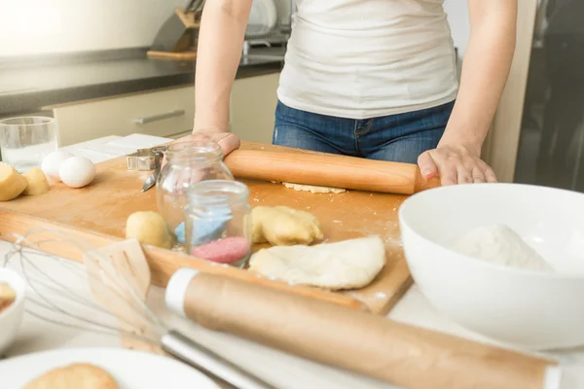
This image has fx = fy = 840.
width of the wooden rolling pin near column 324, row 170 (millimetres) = 43
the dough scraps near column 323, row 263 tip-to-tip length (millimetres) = 142
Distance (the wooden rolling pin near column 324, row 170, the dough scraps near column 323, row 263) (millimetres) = 276
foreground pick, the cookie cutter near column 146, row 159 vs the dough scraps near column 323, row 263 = dough scraps
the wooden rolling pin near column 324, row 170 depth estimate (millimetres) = 1150
